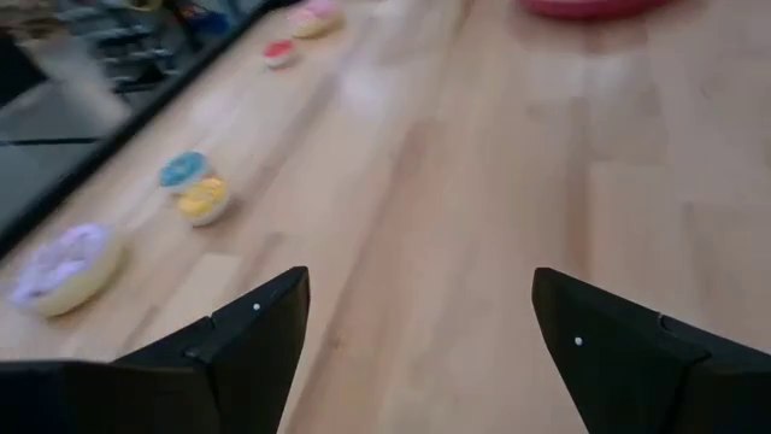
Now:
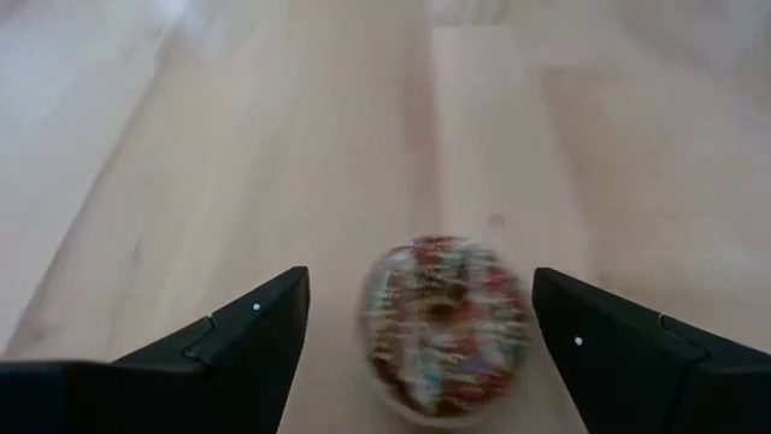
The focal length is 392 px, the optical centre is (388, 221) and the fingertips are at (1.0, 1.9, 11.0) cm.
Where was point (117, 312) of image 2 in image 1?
[378, 340]
